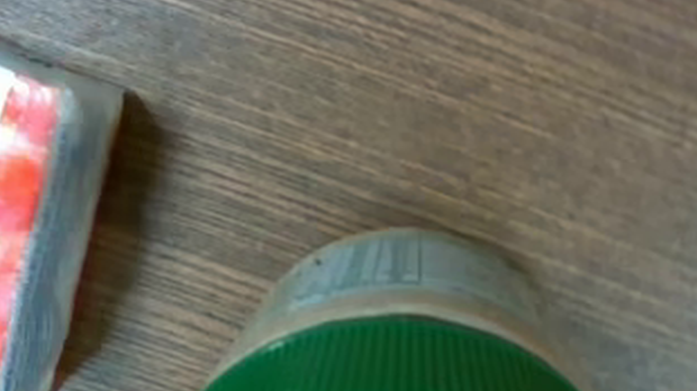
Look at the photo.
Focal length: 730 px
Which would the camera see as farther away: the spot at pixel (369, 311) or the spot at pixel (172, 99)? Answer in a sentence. Between the spot at pixel (172, 99) and the spot at pixel (369, 311), the one that lies farther from the camera is the spot at pixel (172, 99).
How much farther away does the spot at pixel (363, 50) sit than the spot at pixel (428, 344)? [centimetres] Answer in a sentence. Relative to the camera, the spot at pixel (363, 50) is deeper than the spot at pixel (428, 344) by 6.3 centimeters.
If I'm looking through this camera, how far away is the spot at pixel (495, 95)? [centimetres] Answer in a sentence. The estimated depth of the spot at pixel (495, 95) from the camera is 14.5 centimeters.
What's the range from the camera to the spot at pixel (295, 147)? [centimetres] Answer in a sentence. From where the picture was taken, the spot at pixel (295, 147) is about 15.0 centimeters away.
